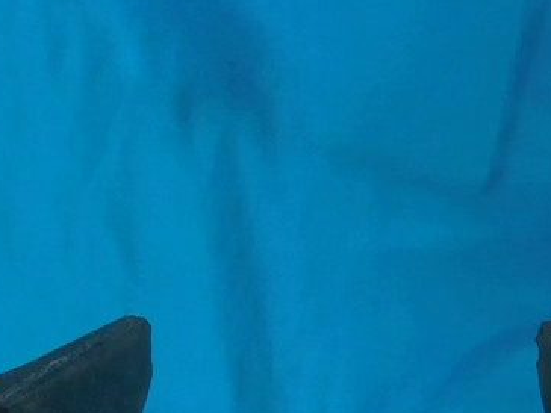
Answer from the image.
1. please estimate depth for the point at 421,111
Approx. 215 mm.
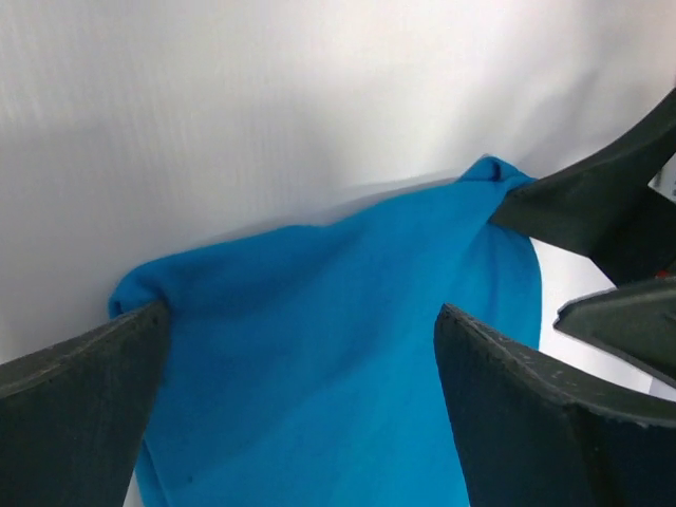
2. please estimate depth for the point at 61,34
Approx. 109 mm.
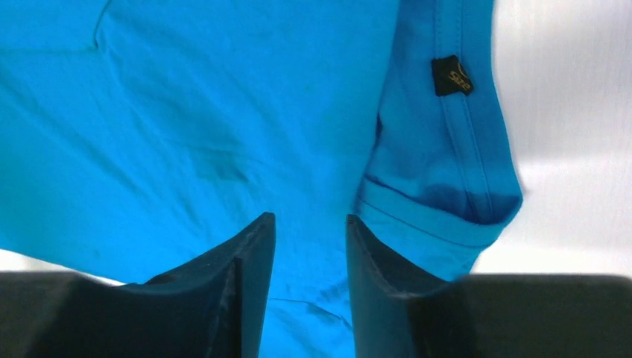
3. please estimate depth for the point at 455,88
Approx. 145 mm.
